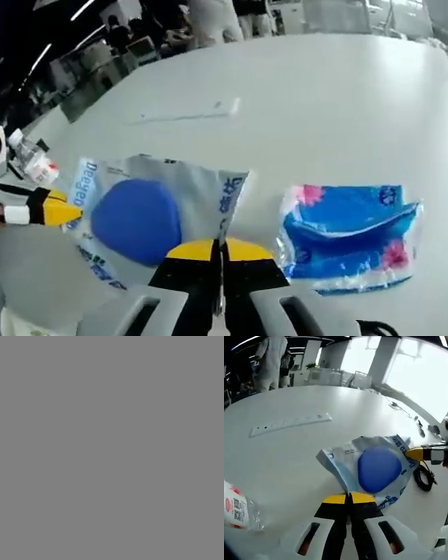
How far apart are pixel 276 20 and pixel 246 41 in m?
2.173

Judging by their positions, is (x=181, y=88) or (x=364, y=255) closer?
(x=364, y=255)

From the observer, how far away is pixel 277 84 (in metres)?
0.380

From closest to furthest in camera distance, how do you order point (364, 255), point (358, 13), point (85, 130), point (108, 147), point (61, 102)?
point (364, 255), point (108, 147), point (85, 130), point (358, 13), point (61, 102)

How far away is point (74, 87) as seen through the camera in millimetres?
3485

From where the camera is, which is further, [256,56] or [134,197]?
[256,56]

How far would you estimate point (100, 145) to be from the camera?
0.415 m

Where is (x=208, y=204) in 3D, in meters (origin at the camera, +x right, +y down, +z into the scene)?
(-0.011, 0.026, 0.142)

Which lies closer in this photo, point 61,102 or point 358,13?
point 358,13

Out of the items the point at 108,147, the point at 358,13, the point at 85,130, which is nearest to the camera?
the point at 108,147

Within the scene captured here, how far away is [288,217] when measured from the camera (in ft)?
0.486

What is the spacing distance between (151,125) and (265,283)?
0.401 metres

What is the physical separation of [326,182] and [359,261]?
3.84 inches

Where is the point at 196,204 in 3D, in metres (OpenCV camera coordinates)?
(-0.020, 0.027, 0.146)

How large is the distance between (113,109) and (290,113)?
1.874ft

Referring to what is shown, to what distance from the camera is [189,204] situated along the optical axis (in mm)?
149

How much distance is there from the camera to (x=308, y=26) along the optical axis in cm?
145.5

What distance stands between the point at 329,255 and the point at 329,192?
6.8cm

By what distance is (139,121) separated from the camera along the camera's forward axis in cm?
43.4

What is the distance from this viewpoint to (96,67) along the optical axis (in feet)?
11.969

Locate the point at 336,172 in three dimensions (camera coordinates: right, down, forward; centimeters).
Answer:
(13.1, 0.7, 20.6)

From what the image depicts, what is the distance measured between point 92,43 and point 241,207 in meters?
5.261

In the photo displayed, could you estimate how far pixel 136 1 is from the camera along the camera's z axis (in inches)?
111.52
